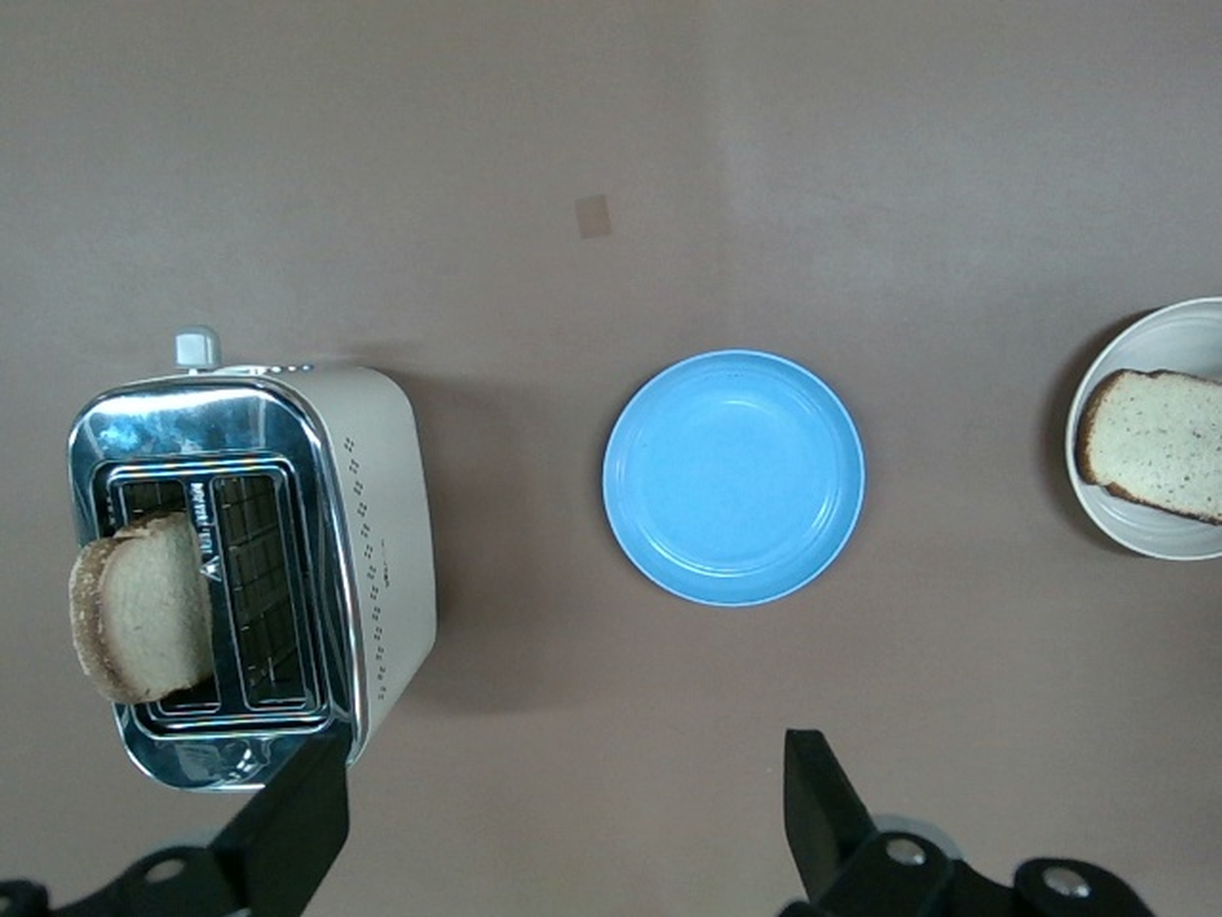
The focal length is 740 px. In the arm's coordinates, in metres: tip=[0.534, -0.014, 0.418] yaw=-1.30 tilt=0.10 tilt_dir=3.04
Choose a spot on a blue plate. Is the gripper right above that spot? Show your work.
Blue plate: pixel (736, 467)
Going straight down, the gripper lands at: (622, 451)
Gap right in the picture ~ 0.087 m
Gap up in the picture ~ -0.015 m
Picture right, in the arm's axes = (cos(yaw), sin(yaw)) = (cos(-1.30), sin(-1.30)) = (0.267, -0.964)
Picture up, in the arm's axes = (-sin(yaw), cos(yaw)) = (0.964, 0.267)
Move = gap right * picture right + gap up * picture up = 0.087 * (0.267, -0.964) + (-0.015) * (0.964, 0.267) = (0.009, -0.088) m
New position = tip + move = (0.534, -0.014) + (0.009, -0.088) = (0.543, -0.102) m
Length of the move = sqrt(0.009**2 + (-0.088)**2) = 0.088 m
Lined up (within 0.02 m)? 0.088 >= 0.02, so no
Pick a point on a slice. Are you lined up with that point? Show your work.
Slice: pixel (142, 610)
Going straight down, the gripper lands at: (622, 451)
Gap right in the picture ~ -0.256 m
Gap up in the picture ~ -0.051 m
Picture right, in the arm's axes = (cos(yaw), sin(yaw)) = (cos(-1.30), sin(-1.30)) = (0.267, -0.964)
Picture up, in the arm's axes = (-sin(yaw), cos(yaw)) = (0.964, 0.267)
Move = gap right * picture right + gap up * picture up = -0.256 * (0.267, -0.964) + (-0.051) * (0.964, 0.267) = (-0.118, 0.233) m
New position = tip + move = (0.534, -0.014) + (-0.118, 0.233) = (0.416, 0.219) m
Length of the move = sqrt((-0.118)**2 + 0.233**2) = 0.261 m
Lined up (within 0.02 m)? 0.261 >= 0.02, so no
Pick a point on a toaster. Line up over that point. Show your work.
Toaster: pixel (291, 467)
Going straight down, the gripper lands at: (622, 451)
Gap right in the picture ~ -0.179 m
Gap up in the picture ~ 0.021 m (measured parallel to the ground, though from here the point appears below the landing spot)
Picture right, in the arm's axes = (cos(yaw), sin(yaw)) = (cos(-1.30), sin(-1.30)) = (0.267, -0.964)
Picture up, in the arm's axes = (-sin(yaw), cos(yaw)) = (0.964, 0.267)
Move = gap right * picture right + gap up * picture up = -0.179 * (0.267, -0.964) + 0.021 * (0.964, 0.267) = (-0.028, 0.178) m
New position = tip + move = (0.534, -0.014) + (-0.028, 0.178) = (0.506, 0.164) m
Length of the move = sqrt((-0.028)**2 + 0.178**2) = 0.180 m
Already lined up (within 0.02 m)? 0.180 >= 0.02, so no
